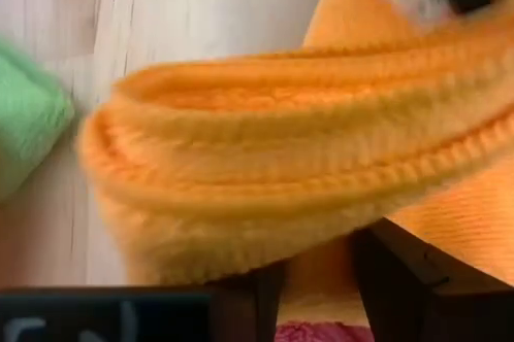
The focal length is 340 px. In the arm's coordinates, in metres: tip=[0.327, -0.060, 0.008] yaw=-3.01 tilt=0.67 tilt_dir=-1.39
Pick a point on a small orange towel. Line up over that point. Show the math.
Small orange towel: at (317, 279)
Where the gripper would land: (321, 219)
Offset right in the picture ~ -0.003 m
Offset up in the picture ~ -0.020 m
Picture right, in the arm's axes = (cos(yaw), sin(yaw)) = (cos(-3.01), sin(-3.01)) = (-0.991, -0.131)
Picture up, in the arm's axes = (-sin(yaw), cos(yaw)) = (0.131, -0.991)
Move = offset right * picture right + offset up * picture up = -0.003 * (-0.991, -0.131) + (-0.020) * (0.131, -0.991) = (0.000, 0.020) m
Target = tip + move = (0.327, -0.060) + (0.000, 0.020) = (0.327, -0.040) m
Distance to move = sqrt(0.000**2 + 0.020**2) = 0.02000 m
Lined up before moving (within 0.02 m)? 0.02000 >= 0.02, so no
